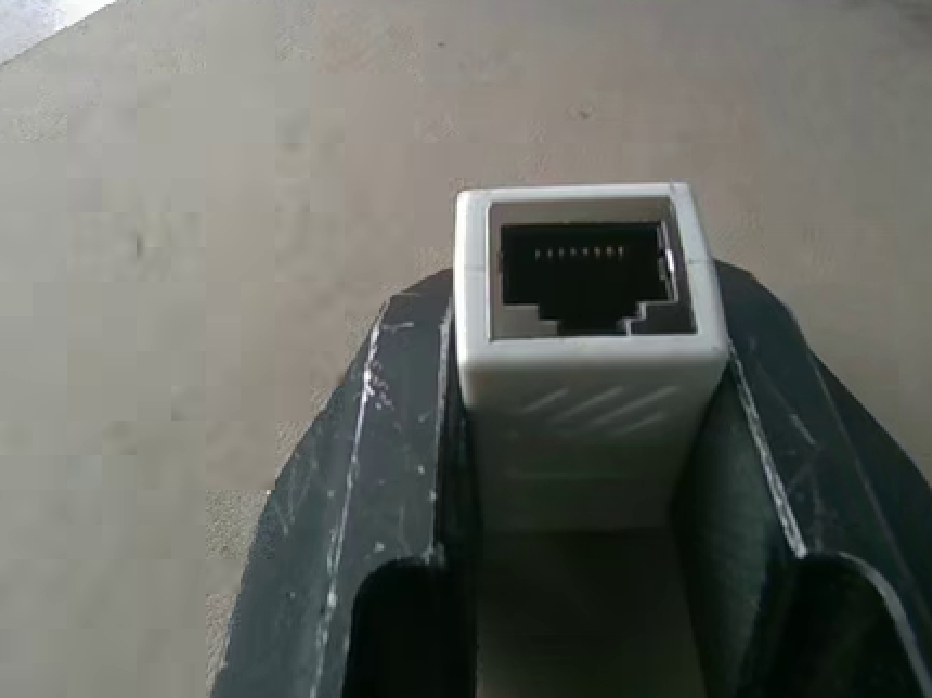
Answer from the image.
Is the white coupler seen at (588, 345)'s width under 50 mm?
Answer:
yes
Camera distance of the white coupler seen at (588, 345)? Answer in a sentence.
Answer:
The white coupler seen at (588, 345) sits 6.7 cm from the camera.
